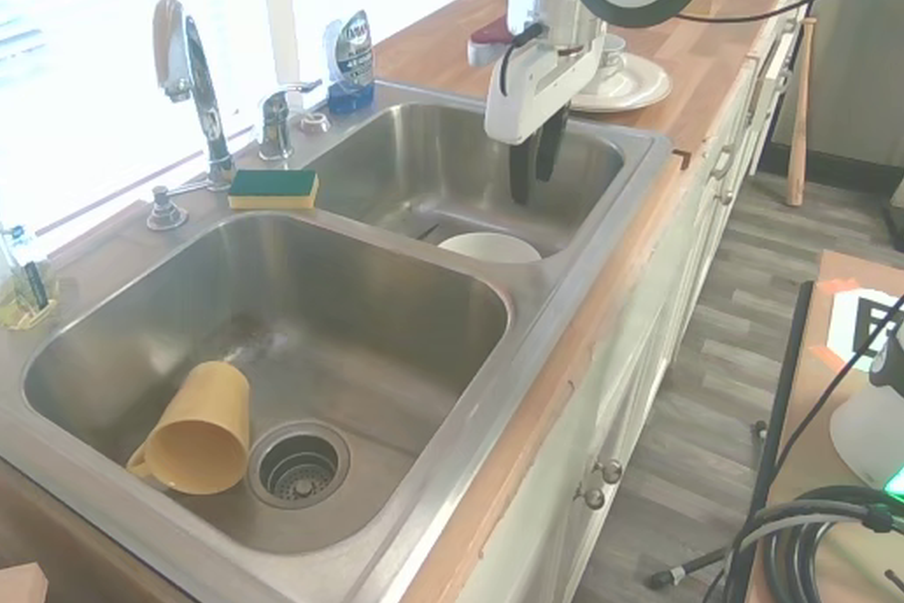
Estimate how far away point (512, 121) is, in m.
0.62
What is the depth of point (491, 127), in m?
0.63
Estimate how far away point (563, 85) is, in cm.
68.3
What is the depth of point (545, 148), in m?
0.76
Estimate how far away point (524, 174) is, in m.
0.70
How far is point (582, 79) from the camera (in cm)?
72.6
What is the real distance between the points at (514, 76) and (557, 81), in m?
0.09
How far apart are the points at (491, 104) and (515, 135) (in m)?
0.04
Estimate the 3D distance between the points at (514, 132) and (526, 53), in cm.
7.0
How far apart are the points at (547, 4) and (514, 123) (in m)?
0.11
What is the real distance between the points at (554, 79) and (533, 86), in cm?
5.0
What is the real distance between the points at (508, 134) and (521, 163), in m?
0.08
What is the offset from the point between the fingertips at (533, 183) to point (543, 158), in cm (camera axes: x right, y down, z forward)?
1.4, -2.8, 1.2
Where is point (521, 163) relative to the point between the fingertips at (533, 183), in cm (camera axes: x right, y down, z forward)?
-2.4, -1.6, -5.7
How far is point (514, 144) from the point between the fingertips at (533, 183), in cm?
8.3
